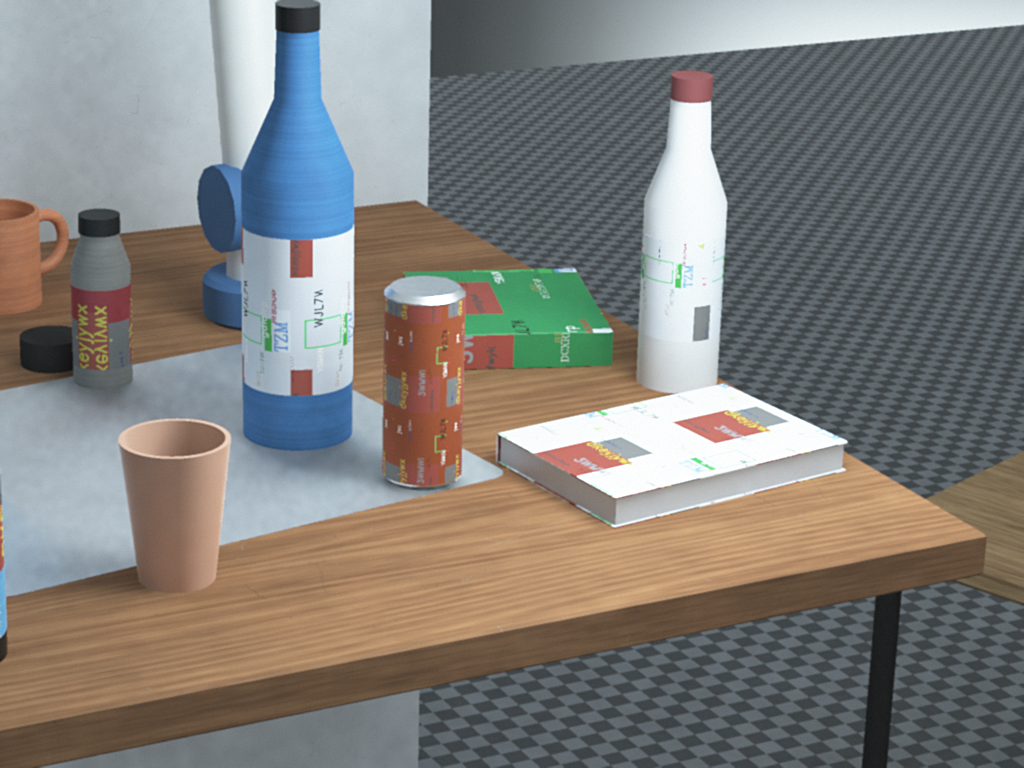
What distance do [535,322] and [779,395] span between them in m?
2.635

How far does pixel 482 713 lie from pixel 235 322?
4.798ft

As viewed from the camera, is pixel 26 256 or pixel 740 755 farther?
pixel 740 755

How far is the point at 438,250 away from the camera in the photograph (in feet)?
7.340

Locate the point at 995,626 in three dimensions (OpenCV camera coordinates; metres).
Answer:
(0.682, 0.342, 3.684)

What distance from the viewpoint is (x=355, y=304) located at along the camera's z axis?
209.1cm

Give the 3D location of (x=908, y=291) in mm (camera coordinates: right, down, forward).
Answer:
(783, -183, 5157)

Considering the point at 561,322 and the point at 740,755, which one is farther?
the point at 740,755

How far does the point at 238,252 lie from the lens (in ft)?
6.621

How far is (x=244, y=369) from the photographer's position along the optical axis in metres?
1.789

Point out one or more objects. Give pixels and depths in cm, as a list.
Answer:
- mug [25, 253]: 203.7 cm
- cap [47, 349]: 191.0 cm

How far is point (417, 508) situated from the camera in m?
1.693

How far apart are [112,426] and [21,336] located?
0.500 ft

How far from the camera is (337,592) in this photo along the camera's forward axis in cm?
156.6

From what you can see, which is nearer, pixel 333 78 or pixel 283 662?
pixel 283 662

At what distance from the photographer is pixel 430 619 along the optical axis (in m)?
1.533

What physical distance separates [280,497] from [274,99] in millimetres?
265

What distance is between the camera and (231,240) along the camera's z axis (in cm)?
199.4
